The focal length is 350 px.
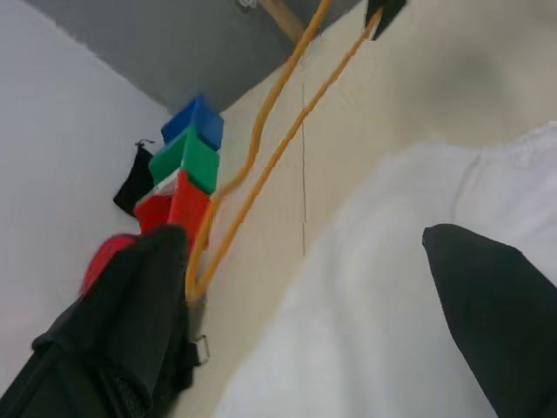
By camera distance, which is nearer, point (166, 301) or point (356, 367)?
point (166, 301)

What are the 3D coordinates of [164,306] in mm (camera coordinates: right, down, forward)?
(-25, 22, 76)

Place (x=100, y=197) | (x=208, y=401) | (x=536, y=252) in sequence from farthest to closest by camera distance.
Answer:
1. (x=100, y=197)
2. (x=208, y=401)
3. (x=536, y=252)

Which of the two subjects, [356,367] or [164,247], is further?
[356,367]

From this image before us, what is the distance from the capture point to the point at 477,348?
0.246 feet

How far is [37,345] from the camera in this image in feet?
0.199

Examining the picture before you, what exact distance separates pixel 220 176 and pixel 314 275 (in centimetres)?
32.5

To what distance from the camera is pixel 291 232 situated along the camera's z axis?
40.6 cm

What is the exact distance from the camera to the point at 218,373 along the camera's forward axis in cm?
37.1

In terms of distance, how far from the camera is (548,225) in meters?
0.212

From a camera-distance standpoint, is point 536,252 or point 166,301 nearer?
point 166,301

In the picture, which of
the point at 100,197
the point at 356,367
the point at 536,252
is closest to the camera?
the point at 536,252

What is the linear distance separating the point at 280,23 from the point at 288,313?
54.3 cm

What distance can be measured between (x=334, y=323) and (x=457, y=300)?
23.2 centimetres

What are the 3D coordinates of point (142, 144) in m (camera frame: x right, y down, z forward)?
(-0.291, -0.141, 0.732)

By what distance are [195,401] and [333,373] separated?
0.608 ft

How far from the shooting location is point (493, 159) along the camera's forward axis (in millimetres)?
263

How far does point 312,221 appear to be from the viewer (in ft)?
1.280

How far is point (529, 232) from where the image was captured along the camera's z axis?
21.7 centimetres

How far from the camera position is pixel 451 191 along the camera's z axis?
27.0cm

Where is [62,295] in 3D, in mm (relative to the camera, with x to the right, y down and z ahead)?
(-344, 135, 540)

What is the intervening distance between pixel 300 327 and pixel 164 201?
1.154 ft

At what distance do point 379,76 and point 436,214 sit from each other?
24.6 centimetres
